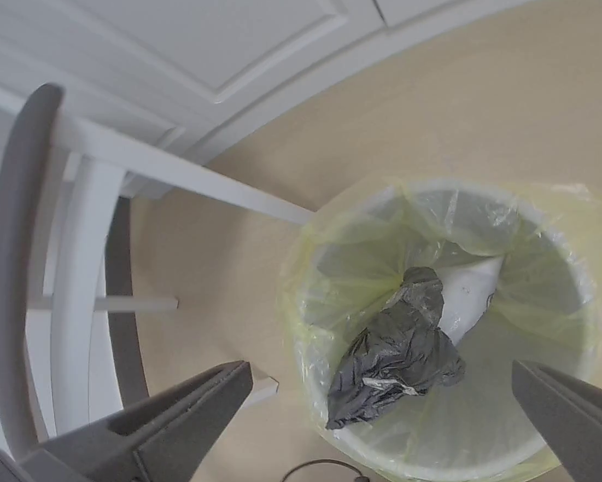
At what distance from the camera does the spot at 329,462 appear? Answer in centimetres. 46 centimetres
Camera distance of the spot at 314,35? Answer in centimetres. 42 centimetres
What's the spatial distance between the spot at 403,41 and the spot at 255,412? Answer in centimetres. 82 centimetres
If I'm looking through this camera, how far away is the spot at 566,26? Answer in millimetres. 275 millimetres
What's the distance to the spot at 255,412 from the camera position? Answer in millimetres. 578 millimetres
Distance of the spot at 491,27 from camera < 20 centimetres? No
